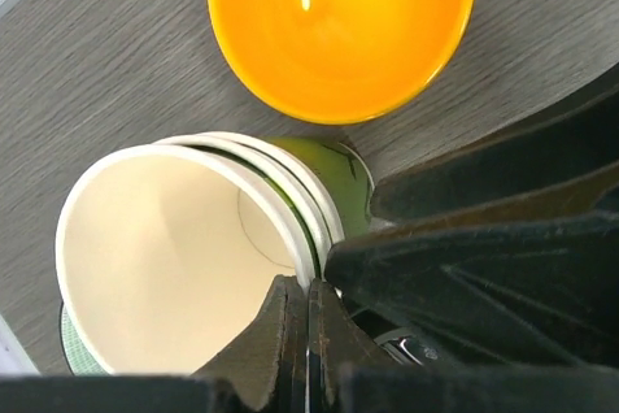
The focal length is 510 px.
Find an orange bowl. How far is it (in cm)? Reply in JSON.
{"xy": [339, 8], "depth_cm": 24.7}
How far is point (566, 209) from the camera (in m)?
0.102
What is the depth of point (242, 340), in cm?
9.7
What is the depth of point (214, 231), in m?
0.212
